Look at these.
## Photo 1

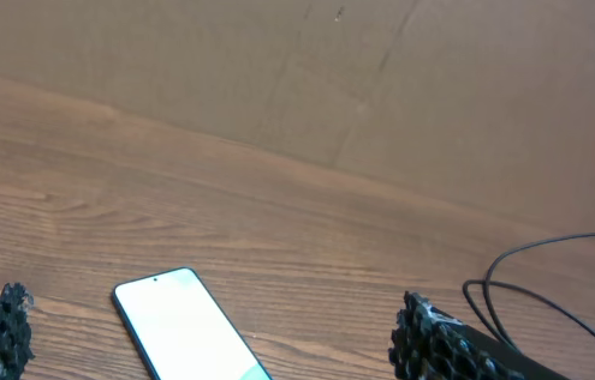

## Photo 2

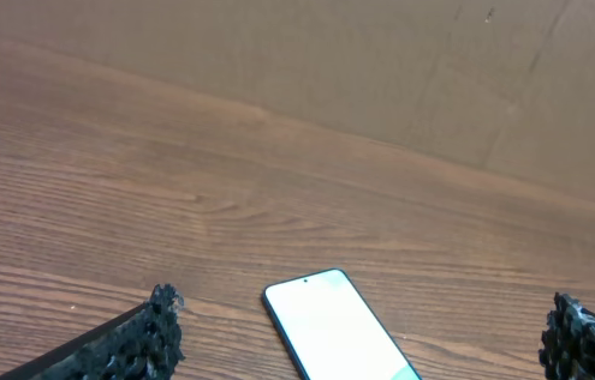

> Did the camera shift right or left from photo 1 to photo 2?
left
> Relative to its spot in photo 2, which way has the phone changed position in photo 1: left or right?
left
